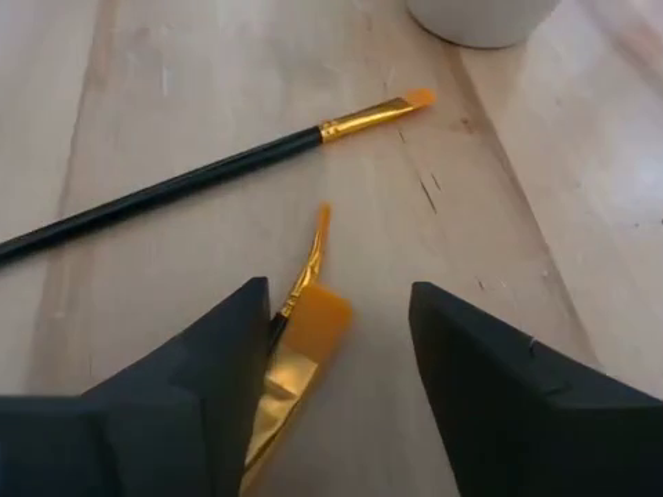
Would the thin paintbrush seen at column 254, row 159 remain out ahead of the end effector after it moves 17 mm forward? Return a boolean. True
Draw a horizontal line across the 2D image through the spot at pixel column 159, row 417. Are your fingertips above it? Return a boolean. True.
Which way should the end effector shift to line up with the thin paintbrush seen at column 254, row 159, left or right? Left, I think.
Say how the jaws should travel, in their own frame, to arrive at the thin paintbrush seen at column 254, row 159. Move 24 mm to the left, 36 mm up and 28 mm forward.
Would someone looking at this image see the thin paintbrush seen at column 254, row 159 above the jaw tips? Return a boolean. True.
